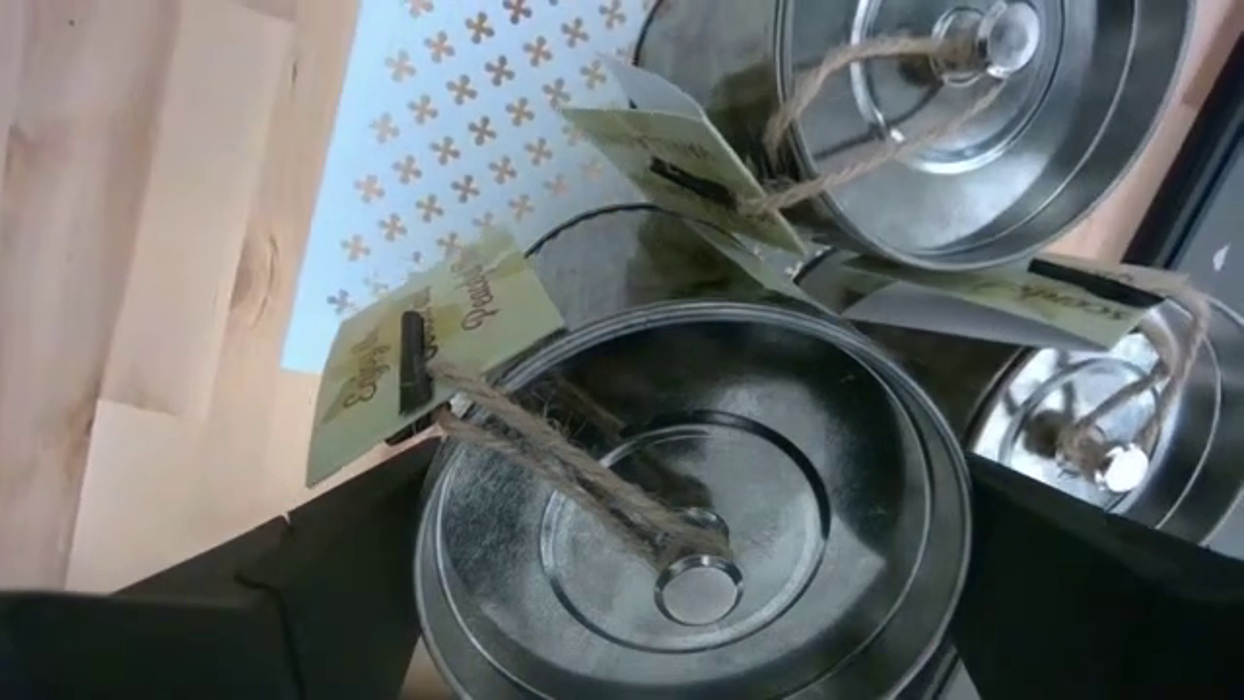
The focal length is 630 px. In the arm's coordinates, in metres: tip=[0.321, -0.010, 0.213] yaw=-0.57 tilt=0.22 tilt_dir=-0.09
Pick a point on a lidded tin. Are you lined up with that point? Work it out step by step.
Lidded tin: at (681, 525)
Where the gripper would land: (679, 462)
Error right in the image ≈ -0.007 m
Error up in the image ≈ 0.002 m
Image right, in the arm's axes = (cos(yaw), sin(yaw)) = (cos(-0.57), sin(-0.57)) = (0.842, -0.540)
Image up, in the arm's axes = (-sin(yaw), cos(yaw)) = (0.540, 0.842)
Move = error right · image right + error up · image up = -0.007 · (0.842, -0.540) + 0.002 · (0.540, 0.842) = (-0.005, 0.005) m
Goal = tip + move = (0.321, -0.010) + (-0.005, 0.005) = (0.316, -0.005) m
Distance to move = √((-0.005)² + 0.005²) = 0.007 m
Lined up (within 0.02 m)? 0.007 < 0.02, so yes
